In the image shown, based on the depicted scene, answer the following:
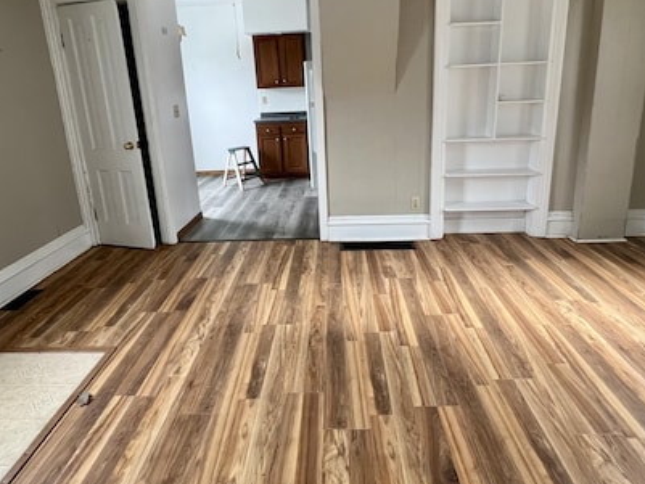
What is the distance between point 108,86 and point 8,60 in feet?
2.21

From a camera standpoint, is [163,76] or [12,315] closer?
[12,315]

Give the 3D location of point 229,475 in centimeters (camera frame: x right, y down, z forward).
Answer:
(-35, 86, 169)

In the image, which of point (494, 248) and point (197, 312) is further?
point (494, 248)

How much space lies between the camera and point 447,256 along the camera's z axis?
133 inches

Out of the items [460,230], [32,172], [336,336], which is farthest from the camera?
[460,230]

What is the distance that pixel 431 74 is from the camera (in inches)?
126

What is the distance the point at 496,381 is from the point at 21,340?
2.69m

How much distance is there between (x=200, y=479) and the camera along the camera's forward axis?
1.68 meters

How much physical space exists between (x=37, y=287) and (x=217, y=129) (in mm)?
3997

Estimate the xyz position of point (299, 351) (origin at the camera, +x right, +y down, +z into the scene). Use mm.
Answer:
(-123, 576, 2350)

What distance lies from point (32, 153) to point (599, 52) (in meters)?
4.42

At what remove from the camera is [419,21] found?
3061 mm

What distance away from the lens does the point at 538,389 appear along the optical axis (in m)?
2.02

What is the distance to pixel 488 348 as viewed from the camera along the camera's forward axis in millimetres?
2308

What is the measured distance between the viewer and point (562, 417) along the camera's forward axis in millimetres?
1877

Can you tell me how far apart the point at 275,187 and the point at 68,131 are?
9.00 feet

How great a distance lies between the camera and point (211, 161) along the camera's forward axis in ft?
21.9

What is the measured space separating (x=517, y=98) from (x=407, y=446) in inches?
115

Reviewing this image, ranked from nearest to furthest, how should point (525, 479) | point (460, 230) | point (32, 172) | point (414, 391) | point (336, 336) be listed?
point (525, 479) → point (414, 391) → point (336, 336) → point (32, 172) → point (460, 230)

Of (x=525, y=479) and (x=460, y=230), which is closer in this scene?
(x=525, y=479)

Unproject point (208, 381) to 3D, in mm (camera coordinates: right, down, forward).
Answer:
(-570, 675, 2160)

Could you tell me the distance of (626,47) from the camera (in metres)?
2.91
